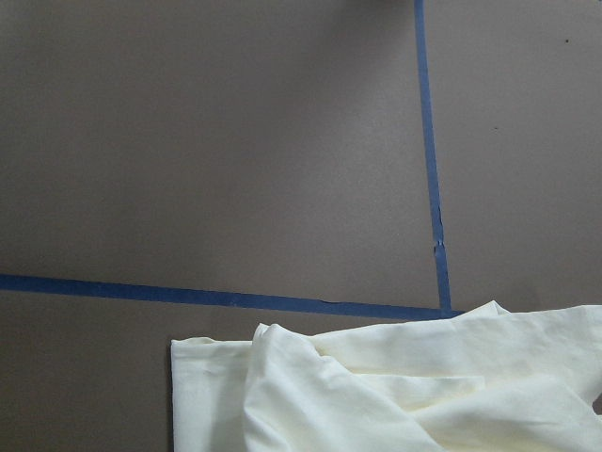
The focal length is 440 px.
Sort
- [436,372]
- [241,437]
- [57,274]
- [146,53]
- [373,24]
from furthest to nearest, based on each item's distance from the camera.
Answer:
[373,24] → [146,53] → [436,372] → [57,274] → [241,437]

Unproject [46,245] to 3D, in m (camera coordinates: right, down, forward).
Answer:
(-0.171, 0.011, 0.293)

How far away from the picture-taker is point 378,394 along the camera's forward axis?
0.282m

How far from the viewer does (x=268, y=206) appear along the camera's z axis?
1.118 ft

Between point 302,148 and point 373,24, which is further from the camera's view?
point 373,24

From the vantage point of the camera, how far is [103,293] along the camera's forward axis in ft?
0.956

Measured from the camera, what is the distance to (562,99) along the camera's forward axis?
0.461 meters

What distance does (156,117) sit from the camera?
344 millimetres

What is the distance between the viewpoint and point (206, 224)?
324 mm

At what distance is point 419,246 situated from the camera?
361mm

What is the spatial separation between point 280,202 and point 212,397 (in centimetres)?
14.9

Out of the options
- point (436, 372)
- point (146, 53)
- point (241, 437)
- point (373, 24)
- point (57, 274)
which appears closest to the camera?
point (241, 437)

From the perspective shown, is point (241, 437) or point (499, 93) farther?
point (499, 93)

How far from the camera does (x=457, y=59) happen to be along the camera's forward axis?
444 millimetres

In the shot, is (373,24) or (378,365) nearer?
(378,365)

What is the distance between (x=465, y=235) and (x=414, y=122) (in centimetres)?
11.3

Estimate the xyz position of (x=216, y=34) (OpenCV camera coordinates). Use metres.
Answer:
(-0.074, -0.171, 0.384)

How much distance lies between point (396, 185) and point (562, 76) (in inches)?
10.18

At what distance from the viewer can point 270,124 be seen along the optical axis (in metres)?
0.366

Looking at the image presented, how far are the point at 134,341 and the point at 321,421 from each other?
131 mm

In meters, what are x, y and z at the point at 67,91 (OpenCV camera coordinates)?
(-0.179, -0.104, 0.334)

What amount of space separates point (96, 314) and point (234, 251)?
0.329ft
